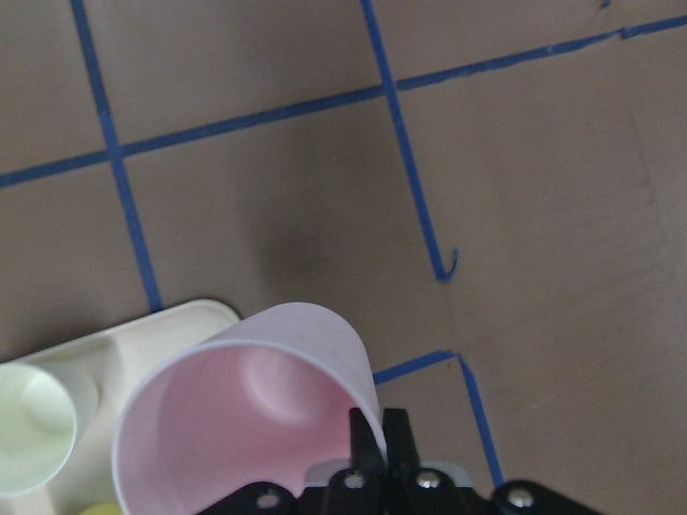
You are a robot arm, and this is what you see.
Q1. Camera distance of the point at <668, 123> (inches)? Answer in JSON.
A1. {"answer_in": 18.6}

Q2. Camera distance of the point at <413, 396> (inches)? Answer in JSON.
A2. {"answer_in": 17.0}

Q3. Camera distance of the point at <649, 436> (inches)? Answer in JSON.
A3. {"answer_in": 18.4}

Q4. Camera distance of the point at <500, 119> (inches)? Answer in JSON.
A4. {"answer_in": 17.5}

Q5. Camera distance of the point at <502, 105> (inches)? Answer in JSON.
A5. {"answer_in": 17.5}

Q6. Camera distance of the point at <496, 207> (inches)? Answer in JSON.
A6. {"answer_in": 17.5}

